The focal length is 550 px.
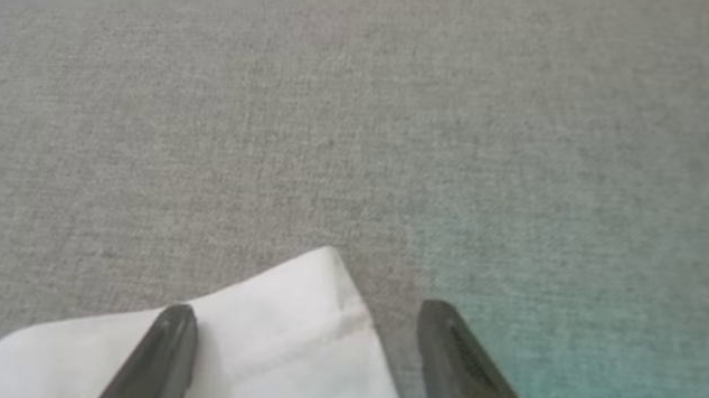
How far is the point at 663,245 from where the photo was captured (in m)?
0.108

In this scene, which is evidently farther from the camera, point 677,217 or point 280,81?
point 280,81

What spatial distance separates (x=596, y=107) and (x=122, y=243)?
107 mm

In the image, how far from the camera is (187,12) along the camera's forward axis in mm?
159

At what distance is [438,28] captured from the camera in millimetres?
148

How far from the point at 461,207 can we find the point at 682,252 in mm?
41

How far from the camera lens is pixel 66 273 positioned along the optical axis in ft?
0.369

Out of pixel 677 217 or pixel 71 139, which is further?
pixel 71 139

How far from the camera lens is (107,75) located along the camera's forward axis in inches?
5.75

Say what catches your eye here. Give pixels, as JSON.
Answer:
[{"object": "white sleeve", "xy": [264, 366]}]

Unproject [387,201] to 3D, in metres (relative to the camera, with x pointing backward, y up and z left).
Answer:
(-0.117, -0.001, -0.007)

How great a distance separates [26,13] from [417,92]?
0.403 feet

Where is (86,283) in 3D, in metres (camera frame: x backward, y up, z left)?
(-0.111, -0.018, 0.057)

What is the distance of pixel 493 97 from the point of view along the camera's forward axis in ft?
0.433

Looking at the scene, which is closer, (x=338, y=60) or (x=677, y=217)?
(x=677, y=217)

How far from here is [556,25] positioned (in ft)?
0.476

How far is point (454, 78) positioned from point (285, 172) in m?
0.046

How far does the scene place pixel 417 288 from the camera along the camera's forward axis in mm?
103
